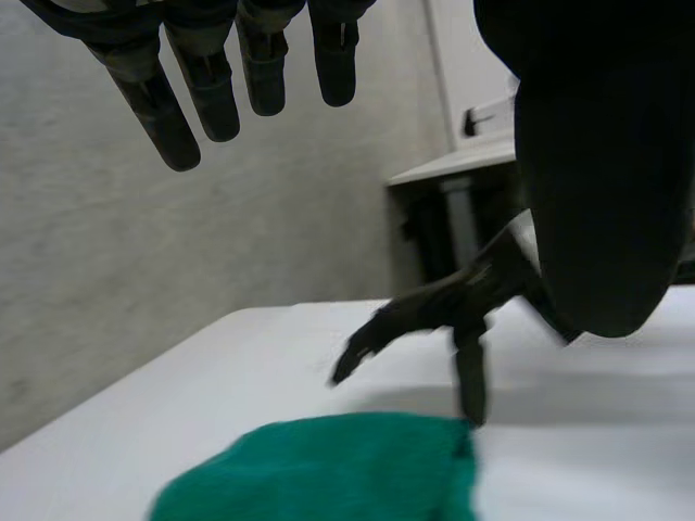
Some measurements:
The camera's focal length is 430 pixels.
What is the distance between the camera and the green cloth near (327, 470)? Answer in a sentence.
The range from the camera to the green cloth near (327, 470) is 34.5 centimetres.

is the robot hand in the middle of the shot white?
No, it's black.

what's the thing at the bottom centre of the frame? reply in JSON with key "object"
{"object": "green cloth"}

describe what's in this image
A black robotic hand reaches down to a green cloth on a white table, with a grey wall behind and the dark fingers of the camera's own hand hanging in from the top.

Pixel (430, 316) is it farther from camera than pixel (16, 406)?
no

